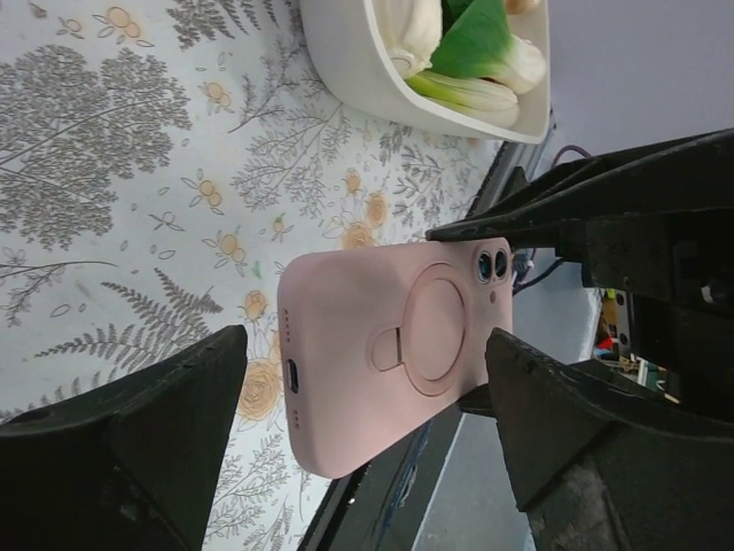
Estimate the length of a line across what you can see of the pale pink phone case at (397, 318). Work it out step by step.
Physical size ~ 7.2 cm
Endpoints: (391, 246), (407, 432)
Size in the image = sqrt((407 - 391)**2 + (432 - 246)**2) = 187 px
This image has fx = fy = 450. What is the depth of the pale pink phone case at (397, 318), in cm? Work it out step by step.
Distance = focal length * physical size / size in the image = 450 * 7.2 / 187 = 17.3 cm
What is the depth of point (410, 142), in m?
0.443
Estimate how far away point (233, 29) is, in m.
0.284
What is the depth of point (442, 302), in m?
0.192
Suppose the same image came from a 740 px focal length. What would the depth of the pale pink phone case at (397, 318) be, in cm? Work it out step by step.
Distance = focal length * physical size / size in the image = 740 * 7.2 / 187 = 28.5 cm
